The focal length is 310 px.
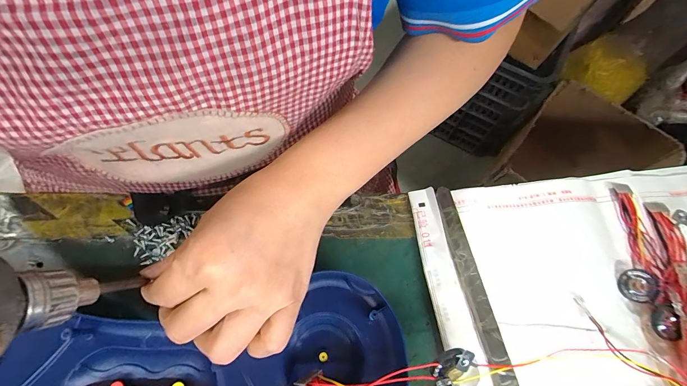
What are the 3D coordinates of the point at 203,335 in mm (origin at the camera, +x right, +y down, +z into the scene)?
(-77, 78, 173)

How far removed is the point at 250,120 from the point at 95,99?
6.9 cm

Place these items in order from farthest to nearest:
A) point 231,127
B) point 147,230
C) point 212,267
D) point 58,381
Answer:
point 147,230 → point 58,381 → point 231,127 → point 212,267

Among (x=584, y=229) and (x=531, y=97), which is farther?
(x=531, y=97)

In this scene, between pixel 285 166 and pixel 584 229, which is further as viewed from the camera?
pixel 584 229

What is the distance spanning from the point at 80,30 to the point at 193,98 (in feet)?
0.15

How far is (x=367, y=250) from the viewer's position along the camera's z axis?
284mm

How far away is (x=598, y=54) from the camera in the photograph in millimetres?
1201

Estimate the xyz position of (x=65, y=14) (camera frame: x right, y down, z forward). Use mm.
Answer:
(-96, -62, 109)

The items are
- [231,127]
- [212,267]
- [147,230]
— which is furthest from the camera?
[147,230]

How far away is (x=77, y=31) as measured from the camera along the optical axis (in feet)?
0.37

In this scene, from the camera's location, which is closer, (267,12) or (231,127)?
(267,12)

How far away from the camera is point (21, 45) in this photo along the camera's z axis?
0.11 m

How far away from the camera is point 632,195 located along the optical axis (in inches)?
12.24

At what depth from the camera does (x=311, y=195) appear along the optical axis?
19.3 cm

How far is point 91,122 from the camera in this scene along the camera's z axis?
141 mm

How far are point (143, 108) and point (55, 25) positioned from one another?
39mm

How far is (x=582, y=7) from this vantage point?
585 millimetres

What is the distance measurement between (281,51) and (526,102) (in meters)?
0.95

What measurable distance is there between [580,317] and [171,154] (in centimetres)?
34.2

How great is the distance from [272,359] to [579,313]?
0.836ft

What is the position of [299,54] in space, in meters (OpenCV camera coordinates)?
(-0.021, -0.067, 0.150)

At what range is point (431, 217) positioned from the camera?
28.6 centimetres
